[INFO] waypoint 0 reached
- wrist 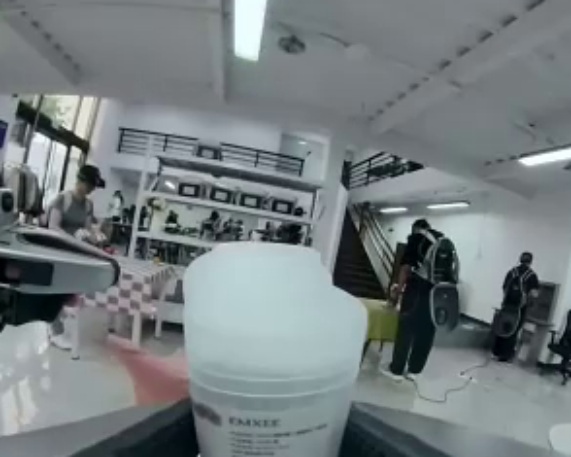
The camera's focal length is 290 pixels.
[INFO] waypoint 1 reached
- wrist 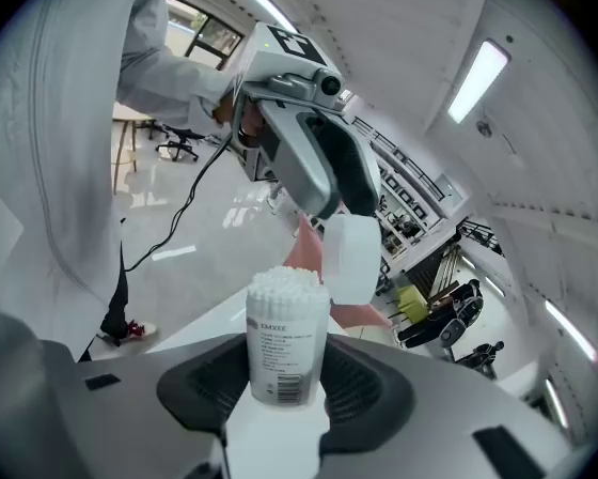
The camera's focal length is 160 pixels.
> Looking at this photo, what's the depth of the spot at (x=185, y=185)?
1.86m
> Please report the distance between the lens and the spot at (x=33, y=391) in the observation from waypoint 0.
1.42m
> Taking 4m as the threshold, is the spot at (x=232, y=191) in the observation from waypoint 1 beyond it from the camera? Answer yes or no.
no
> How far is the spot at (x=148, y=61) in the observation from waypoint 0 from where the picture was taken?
3.01m
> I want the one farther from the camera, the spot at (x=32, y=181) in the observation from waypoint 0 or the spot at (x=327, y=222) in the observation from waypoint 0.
the spot at (x=32, y=181) in the observation from waypoint 0
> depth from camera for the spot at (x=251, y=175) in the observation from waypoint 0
3.38m
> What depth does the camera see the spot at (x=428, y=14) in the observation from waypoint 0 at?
1.83m
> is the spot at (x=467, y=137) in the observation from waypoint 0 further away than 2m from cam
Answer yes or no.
yes
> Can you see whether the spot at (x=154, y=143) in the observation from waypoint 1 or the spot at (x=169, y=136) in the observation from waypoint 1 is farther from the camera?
the spot at (x=169, y=136) in the observation from waypoint 1
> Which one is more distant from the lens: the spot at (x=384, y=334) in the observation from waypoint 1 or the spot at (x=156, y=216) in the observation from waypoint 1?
the spot at (x=384, y=334) in the observation from waypoint 1
